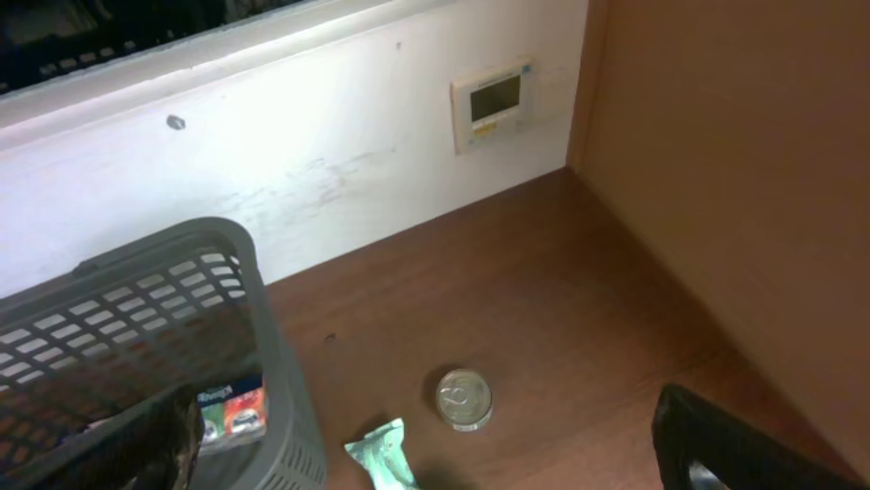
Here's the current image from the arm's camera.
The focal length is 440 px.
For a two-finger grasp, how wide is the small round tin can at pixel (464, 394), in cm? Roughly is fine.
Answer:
roughly 7 cm
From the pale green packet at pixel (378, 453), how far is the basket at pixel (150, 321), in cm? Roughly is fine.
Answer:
roughly 32 cm
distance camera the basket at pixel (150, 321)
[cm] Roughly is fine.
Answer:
roughly 53 cm
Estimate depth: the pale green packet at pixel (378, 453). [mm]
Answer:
roughly 534 mm
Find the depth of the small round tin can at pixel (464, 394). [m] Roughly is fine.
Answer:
roughly 0.58 m
